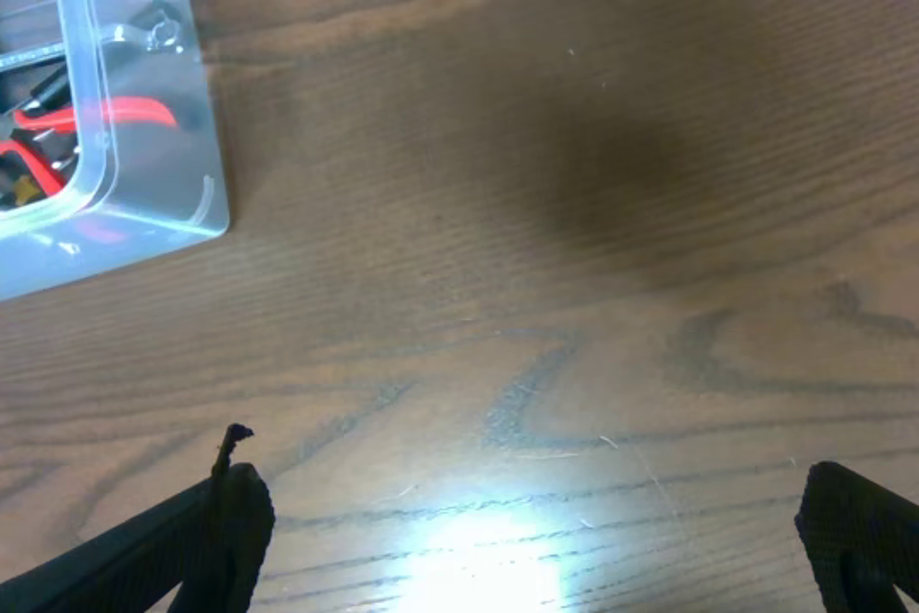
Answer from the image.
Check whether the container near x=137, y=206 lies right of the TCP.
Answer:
No
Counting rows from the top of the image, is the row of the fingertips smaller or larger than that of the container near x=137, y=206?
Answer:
The row number is larger for the fingertips.
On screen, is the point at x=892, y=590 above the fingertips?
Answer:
No.
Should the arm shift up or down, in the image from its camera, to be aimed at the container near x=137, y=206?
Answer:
Up, as the camera sees it.
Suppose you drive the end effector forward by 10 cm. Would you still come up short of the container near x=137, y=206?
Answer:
Yes
